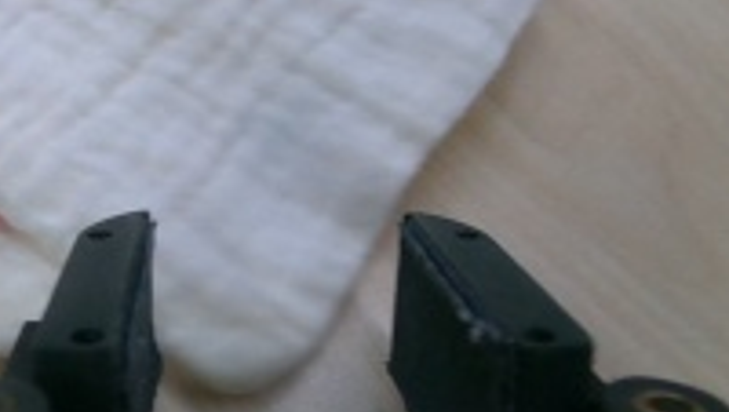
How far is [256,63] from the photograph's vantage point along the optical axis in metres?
0.121

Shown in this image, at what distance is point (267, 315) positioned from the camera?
0.118 meters

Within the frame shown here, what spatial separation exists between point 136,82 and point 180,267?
33 millimetres

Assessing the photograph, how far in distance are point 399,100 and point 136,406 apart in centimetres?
6.6

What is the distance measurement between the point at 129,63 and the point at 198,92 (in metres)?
0.013

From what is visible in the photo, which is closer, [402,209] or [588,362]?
[588,362]

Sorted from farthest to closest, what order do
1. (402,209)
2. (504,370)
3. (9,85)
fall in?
1. (402,209)
2. (9,85)
3. (504,370)

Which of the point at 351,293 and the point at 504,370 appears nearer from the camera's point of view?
the point at 504,370

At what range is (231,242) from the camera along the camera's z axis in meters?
0.105

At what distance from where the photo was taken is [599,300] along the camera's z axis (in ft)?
0.424

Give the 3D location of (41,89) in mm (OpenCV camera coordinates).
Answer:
(-48, -18, 113)

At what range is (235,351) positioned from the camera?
11.5 cm

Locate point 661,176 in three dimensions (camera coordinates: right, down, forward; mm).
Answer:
(48, -5, 144)

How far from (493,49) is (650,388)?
74 mm

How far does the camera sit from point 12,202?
98mm

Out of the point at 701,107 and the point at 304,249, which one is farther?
the point at 701,107

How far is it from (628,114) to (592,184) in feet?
0.058

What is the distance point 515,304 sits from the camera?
8.0 cm

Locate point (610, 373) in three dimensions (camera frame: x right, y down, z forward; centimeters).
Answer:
(3.5, 2.4, 12.3)

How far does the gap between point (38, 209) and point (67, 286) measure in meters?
0.027

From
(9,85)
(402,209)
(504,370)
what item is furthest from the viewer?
(402,209)

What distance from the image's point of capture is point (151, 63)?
11.9 centimetres

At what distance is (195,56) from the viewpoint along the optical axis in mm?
121
